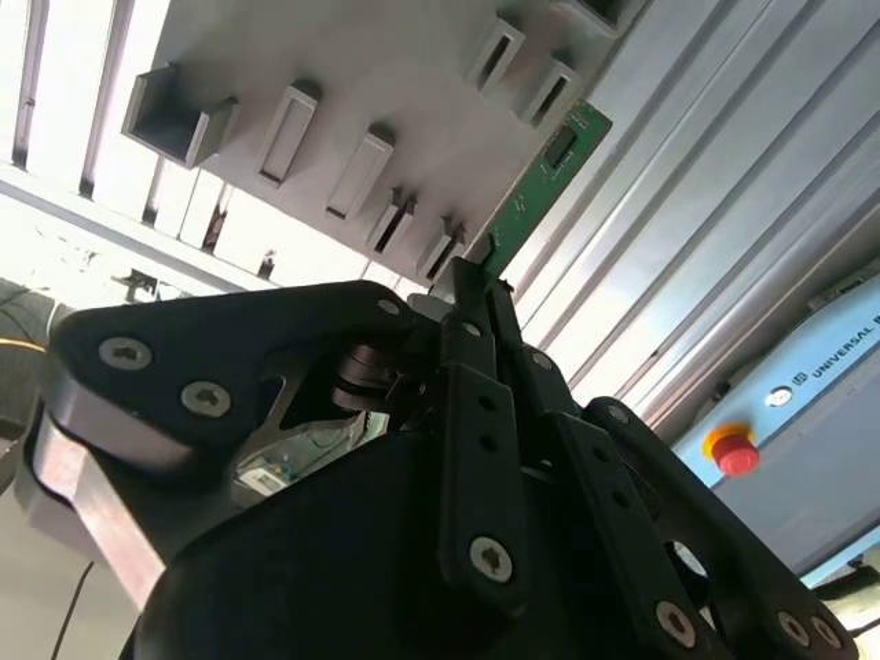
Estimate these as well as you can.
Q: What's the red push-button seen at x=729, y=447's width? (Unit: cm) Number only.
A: 3.4
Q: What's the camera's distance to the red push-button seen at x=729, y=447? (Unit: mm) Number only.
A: 379
